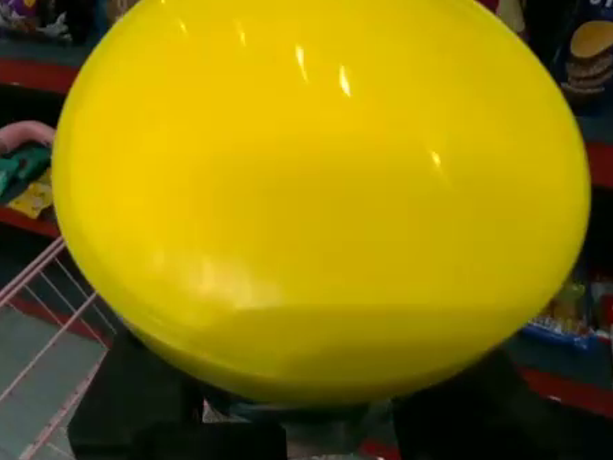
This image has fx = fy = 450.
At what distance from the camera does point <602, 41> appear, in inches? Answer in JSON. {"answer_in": 18.6}
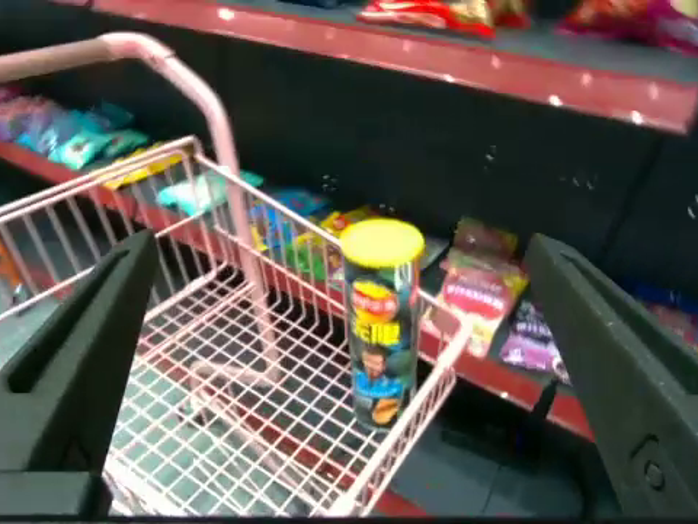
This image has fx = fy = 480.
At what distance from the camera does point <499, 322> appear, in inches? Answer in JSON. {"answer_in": 29.4}
